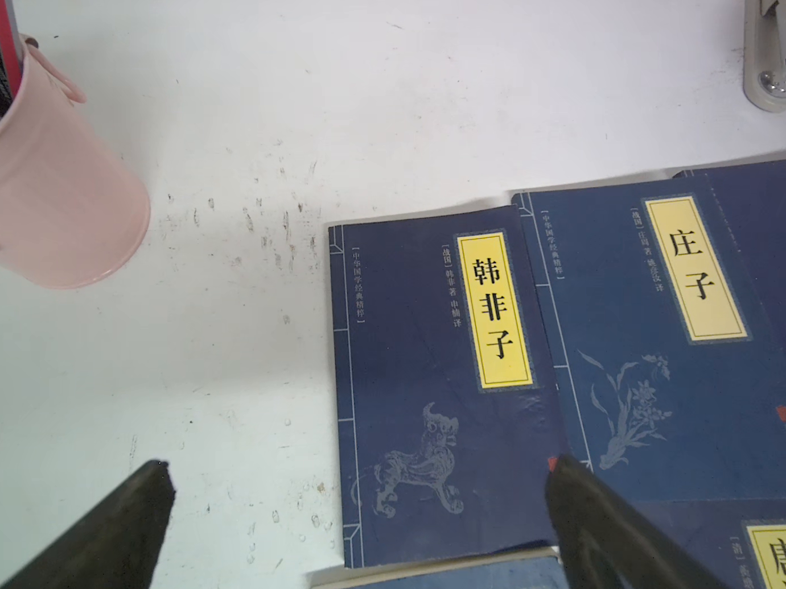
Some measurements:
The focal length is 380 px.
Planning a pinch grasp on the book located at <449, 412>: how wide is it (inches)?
5.0 in
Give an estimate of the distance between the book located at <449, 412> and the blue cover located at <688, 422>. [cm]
Just about 13.6 cm.
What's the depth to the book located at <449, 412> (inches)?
Looks like 8.7 in.
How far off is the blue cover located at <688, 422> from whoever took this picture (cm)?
Around 21.7 cm.
